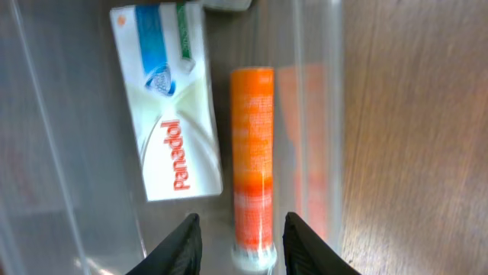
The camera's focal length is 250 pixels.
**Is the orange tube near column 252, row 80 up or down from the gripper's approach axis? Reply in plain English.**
For pointing at the orange tube near column 252, row 80, the required vertical shift in the tool frame is up.

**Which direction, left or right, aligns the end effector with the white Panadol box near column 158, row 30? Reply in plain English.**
To center on the white Panadol box near column 158, row 30, the arm must translate left.

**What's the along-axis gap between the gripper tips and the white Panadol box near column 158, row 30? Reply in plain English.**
Along where the gripper points, the separation between its tips and the white Panadol box near column 158, row 30 is 8.4 cm.

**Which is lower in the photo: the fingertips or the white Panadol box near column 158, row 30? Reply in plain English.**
In the photo, the fingertips appear lower than the white Panadol box near column 158, row 30.

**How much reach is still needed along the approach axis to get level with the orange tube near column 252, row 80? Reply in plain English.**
Along the tool axis, the orange tube near column 252, row 80 sits beyond the tool tip by 8.2 cm.

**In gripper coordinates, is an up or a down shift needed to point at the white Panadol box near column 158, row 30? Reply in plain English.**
In the end effector's frame, the vertical direction toward the white Panadol box near column 158, row 30 is up.

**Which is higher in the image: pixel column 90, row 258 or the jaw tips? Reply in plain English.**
The jaw tips are higher in the image.

